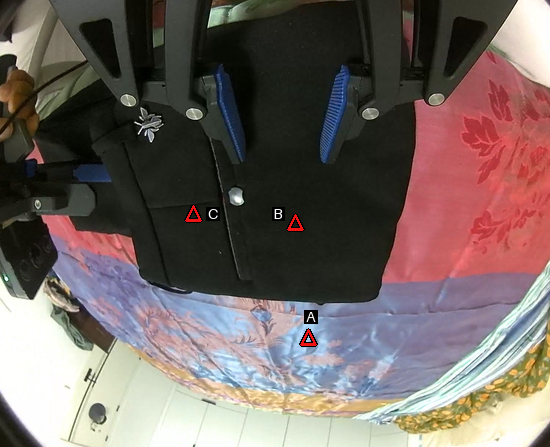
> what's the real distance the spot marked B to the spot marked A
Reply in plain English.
It comes to 10.2 inches.
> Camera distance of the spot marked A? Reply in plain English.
Estimated at 12.9 inches.
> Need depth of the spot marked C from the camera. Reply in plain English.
The spot marked C sits about 6.0 inches away.
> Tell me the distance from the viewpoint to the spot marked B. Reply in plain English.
5.7 inches from the camera.
